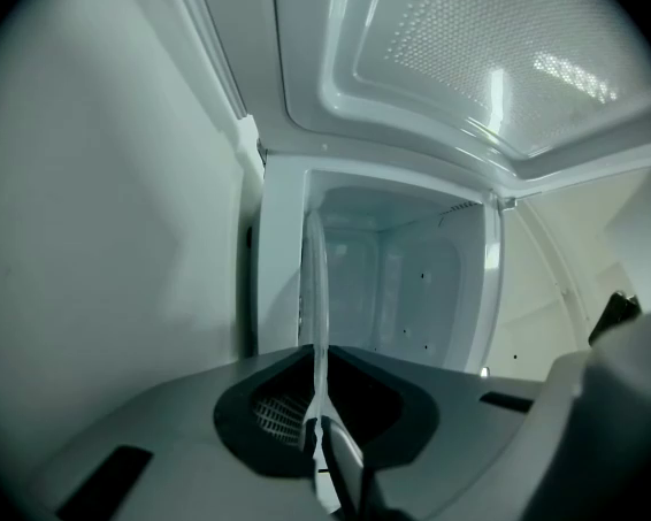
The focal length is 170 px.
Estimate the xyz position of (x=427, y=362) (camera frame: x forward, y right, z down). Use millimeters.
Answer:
(217, 152, 153)

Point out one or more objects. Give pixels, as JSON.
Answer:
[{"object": "turntable plate", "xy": [319, 296]}]

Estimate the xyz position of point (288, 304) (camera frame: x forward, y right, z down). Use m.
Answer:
(0.108, -0.024, 0.028)

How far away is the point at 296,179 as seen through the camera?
10.8 cm

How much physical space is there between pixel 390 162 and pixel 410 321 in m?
0.274

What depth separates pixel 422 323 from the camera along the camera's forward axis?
249mm

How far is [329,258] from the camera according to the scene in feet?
1.216

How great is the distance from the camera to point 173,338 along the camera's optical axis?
2.13 inches

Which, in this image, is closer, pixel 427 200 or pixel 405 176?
pixel 405 176

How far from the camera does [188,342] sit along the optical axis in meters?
0.064

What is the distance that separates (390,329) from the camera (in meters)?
0.335

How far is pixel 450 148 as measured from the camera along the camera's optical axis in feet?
0.255

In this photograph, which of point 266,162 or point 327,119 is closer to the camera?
point 327,119

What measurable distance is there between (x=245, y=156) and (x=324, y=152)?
0.204 feet

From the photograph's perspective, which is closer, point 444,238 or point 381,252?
point 444,238

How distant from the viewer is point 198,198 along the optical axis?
0.227 ft

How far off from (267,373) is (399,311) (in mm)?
310

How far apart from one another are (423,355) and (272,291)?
0.259 metres
